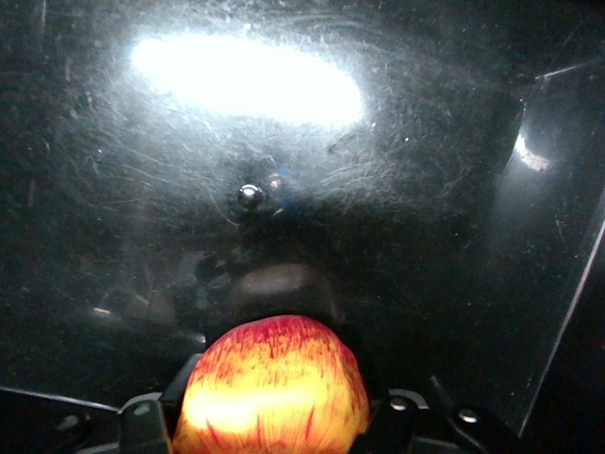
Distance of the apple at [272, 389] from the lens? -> Around 10 centimeters
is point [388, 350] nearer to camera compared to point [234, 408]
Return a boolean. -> False
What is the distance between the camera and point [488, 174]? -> Around 15 centimeters
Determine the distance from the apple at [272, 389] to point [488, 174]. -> Around 12 centimeters
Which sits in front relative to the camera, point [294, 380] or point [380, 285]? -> Point [294, 380]
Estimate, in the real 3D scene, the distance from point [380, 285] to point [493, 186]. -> Around 6 centimeters
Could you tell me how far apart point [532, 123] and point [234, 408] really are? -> Around 15 centimeters
